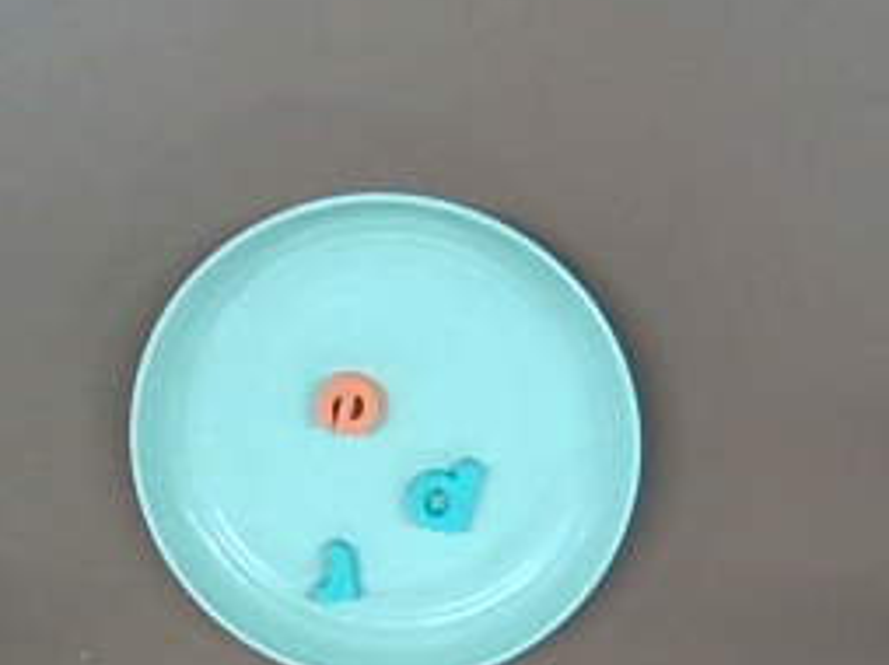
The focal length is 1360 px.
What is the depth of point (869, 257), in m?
0.53
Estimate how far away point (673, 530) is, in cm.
55.8
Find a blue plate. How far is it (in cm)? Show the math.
Location: (411, 551)
Opposite edges: (131, 441), (638, 441)
Apparent size = 638 − 131 = 507 px
Real size ≈ 19.8 cm
Distance = focal length × real size ÷ apparent size = 1360 × 19.8 ÷ 507 = 53.1 cm
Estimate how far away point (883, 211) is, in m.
0.52
